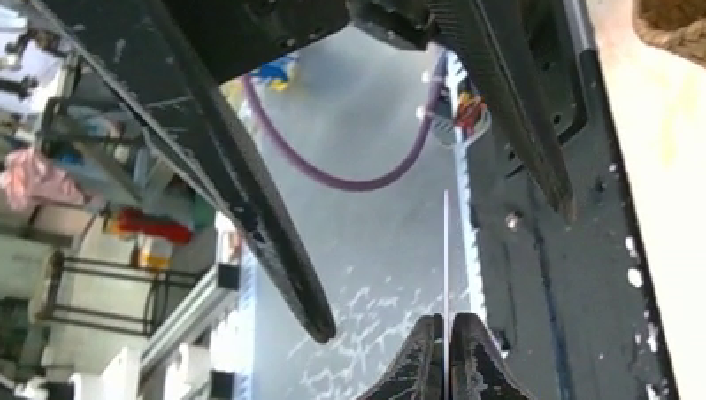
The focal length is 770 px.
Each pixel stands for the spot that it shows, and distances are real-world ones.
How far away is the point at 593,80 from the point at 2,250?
4260 millimetres

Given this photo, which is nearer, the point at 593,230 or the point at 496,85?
the point at 496,85

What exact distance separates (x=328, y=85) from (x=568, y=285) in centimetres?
42.8

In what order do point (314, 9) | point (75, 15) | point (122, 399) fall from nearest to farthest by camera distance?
point (75, 15) < point (314, 9) < point (122, 399)

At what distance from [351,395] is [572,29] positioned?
30.9cm

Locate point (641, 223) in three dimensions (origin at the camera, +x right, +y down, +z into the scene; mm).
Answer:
(144, 12, 364)

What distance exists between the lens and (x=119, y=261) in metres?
4.181

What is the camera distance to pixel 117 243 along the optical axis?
422.9 centimetres

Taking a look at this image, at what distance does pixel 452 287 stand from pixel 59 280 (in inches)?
156.15

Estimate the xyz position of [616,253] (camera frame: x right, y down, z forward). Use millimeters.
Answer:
(134, 27, 372)

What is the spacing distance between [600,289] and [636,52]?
5.10 inches

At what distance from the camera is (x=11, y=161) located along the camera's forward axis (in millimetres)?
3473

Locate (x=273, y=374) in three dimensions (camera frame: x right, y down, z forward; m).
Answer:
(-0.070, 0.161, 0.720)

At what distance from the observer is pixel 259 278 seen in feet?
2.662

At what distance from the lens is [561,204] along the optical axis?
155 millimetres

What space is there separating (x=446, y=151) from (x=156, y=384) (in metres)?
0.643

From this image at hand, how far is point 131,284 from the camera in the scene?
415.5 cm

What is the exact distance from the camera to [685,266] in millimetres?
332

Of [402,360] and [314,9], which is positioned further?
[314,9]

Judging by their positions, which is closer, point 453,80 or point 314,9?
point 314,9

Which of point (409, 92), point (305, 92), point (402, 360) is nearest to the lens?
point (402, 360)

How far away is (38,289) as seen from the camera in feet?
13.737

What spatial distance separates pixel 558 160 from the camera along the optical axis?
0.495 feet
